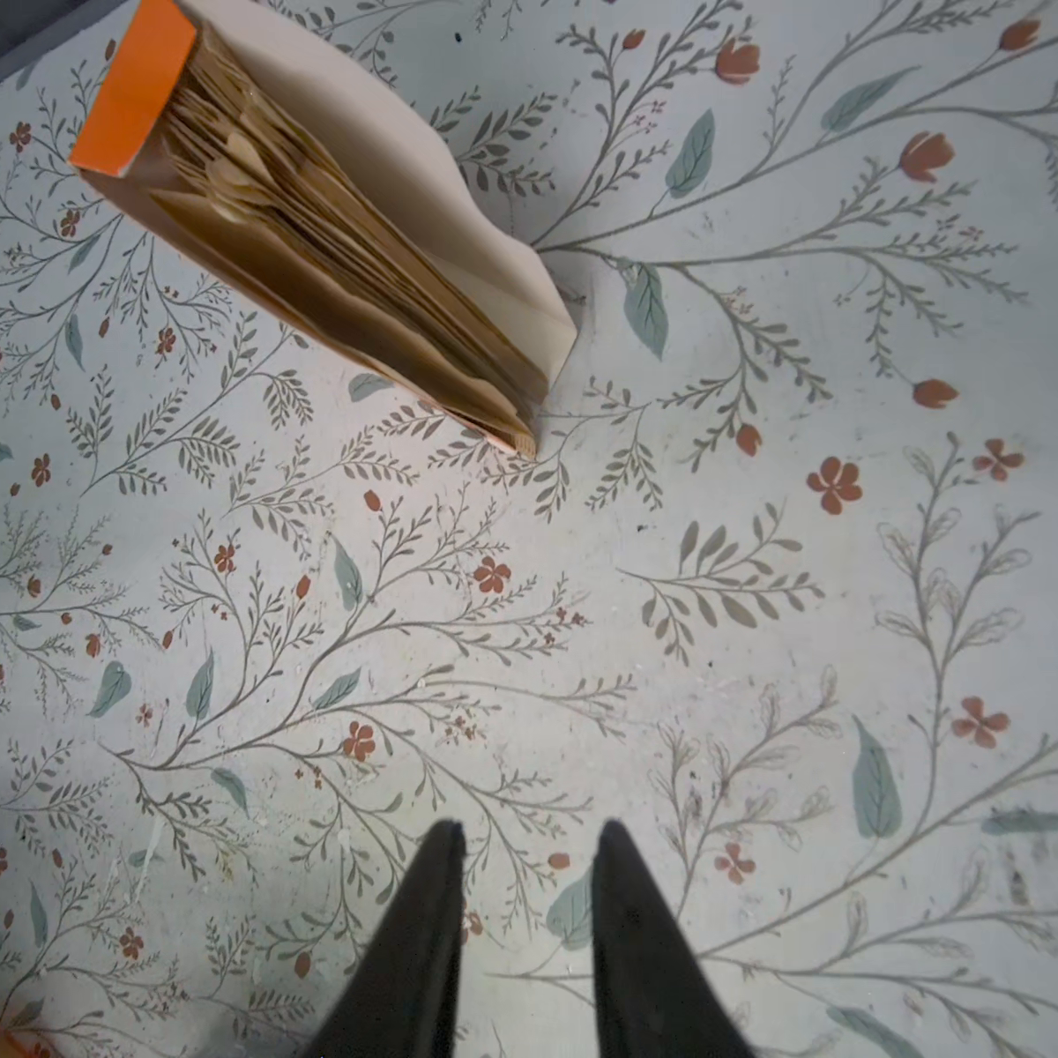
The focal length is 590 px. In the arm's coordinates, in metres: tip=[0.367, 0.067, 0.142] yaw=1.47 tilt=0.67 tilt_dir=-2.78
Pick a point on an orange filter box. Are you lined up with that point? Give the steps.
Orange filter box: at (334, 230)
Going straight down, the gripper lands at: (643, 706)
Error right in the image ≈ -0.072 m
Error up in the image ≈ 0.137 m
Image right, in the arm's axes = (cos(yaw), sin(yaw)) = (cos(1.47), sin(1.47)) = (0.101, 0.995)
Image up, in the arm's axes = (-sin(yaw), cos(yaw)) = (-0.995, 0.101)
Move = error right × image right + error up × image up = -0.072 × (0.101, 0.995) + 0.137 × (-0.995, 0.101) = (-0.144, -0.058) m
New position = tip + move = (0.367, 0.067) + (-0.144, -0.058) = (0.223, 0.009) m
Distance to move = √((-0.144)² + (-0.058)²) = 0.155 m
Lined up (within 0.02 m)? 0.155 ≥ 0.02, so no
